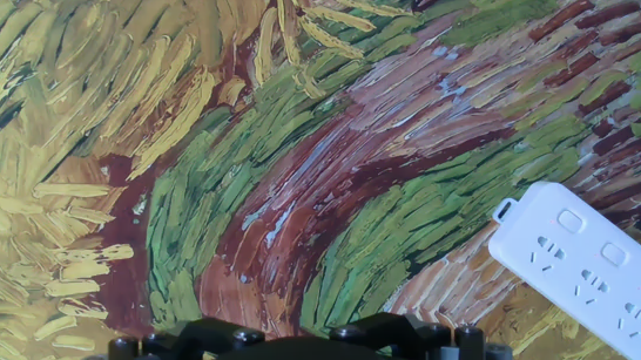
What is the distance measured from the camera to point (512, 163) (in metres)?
0.43

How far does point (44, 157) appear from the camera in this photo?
0.41 meters

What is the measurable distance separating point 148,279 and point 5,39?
220mm

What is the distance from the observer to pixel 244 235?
0.42m

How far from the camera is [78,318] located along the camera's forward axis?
0.42 metres

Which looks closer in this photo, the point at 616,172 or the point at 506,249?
the point at 506,249

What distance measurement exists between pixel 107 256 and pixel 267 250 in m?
0.13

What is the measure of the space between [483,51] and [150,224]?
0.30 meters

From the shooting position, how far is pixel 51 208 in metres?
0.41

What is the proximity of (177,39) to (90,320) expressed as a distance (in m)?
0.23

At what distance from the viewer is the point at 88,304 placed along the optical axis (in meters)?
0.42

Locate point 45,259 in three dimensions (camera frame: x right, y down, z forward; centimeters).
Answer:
(-21.7, 6.3, 41.5)

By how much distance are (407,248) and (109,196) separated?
241mm

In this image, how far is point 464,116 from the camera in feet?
1.41

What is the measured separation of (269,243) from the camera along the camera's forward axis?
1.389ft

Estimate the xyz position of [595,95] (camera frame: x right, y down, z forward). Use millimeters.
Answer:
(221, -68, 434)

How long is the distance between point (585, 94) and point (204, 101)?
30.5 centimetres

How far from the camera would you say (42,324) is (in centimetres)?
41.6

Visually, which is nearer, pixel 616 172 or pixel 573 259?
pixel 573 259

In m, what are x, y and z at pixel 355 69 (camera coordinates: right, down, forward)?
(0.028, -0.089, 0.425)
